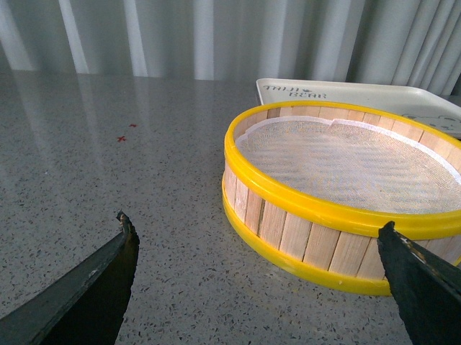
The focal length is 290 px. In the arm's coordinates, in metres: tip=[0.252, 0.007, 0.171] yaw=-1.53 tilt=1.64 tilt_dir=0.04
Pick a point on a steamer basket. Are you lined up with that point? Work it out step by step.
Steamer basket: at (288, 229)
Where the gripper would land if lowered vertically: below the image
Offset right in the image ≈ 0.033 m
Offset up in the image ≈ 0.080 m
Image right, in the arm's axes = (cos(yaw), sin(yaw)) = (cos(-1.53), sin(-1.53)) = (0.041, -0.999)
Image up, in the arm's axes = (-sin(yaw), cos(yaw)) = (0.999, 0.041)
Move = offset right × image right + offset up × image up = 0.033 × (0.041, -0.999) + 0.080 × (0.999, 0.041) = (0.081, -0.030) m
Target = tip + move = (0.252, 0.007) + (0.081, -0.030) = (0.333, -0.023) m
Distance to move = √(0.081² + (-0.030)²) = 0.086 m
Lined up (within 0.02 m)? 0.086 ≥ 0.02, so no
